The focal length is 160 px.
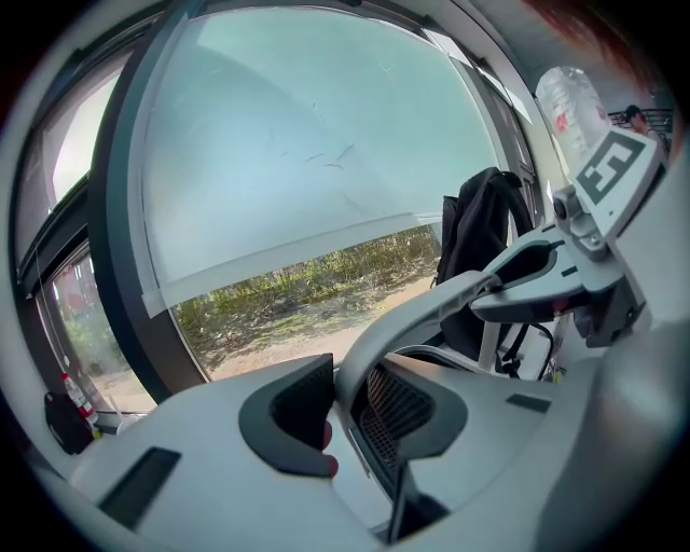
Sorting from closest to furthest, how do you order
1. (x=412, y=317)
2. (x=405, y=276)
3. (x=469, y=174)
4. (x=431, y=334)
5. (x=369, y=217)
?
(x=412, y=317)
(x=369, y=217)
(x=431, y=334)
(x=469, y=174)
(x=405, y=276)

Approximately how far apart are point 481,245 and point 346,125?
447 millimetres

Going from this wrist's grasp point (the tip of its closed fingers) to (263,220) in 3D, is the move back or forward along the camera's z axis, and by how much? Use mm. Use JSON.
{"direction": "forward", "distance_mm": 203}

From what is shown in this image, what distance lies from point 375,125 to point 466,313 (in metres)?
0.561

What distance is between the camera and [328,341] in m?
0.910

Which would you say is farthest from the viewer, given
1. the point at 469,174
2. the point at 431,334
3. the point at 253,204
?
the point at 469,174

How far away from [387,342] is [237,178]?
404 mm

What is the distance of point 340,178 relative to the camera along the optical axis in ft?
1.171

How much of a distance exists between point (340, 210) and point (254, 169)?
21.3cm

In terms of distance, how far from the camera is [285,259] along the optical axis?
33.8 centimetres

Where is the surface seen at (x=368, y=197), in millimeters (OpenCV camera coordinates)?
(55, -191, 387)

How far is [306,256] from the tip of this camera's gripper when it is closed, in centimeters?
27.8

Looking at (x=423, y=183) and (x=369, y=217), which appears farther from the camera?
(x=423, y=183)

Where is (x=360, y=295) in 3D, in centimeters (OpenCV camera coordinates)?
(12.1, 19.4, 138.4)

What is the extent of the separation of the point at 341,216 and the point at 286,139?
22.8 centimetres

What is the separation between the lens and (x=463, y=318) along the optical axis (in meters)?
0.338

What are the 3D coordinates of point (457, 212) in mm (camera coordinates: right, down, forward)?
(266, -145, 333)

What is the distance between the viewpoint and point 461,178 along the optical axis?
519 millimetres

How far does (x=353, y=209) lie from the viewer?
377 mm

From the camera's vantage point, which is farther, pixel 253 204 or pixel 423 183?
pixel 423 183

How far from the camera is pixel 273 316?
1.231 meters

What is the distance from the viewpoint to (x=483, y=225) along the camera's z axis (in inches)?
10.70

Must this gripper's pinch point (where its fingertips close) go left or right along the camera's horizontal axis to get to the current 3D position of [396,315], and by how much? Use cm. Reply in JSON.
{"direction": "right", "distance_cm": 2.2}

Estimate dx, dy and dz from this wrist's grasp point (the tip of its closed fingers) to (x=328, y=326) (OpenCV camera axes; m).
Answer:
(-0.131, 0.303, 0.954)

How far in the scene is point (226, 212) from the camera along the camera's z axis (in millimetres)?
284

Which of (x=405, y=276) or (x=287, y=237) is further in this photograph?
(x=405, y=276)

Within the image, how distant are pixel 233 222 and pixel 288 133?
0.247m
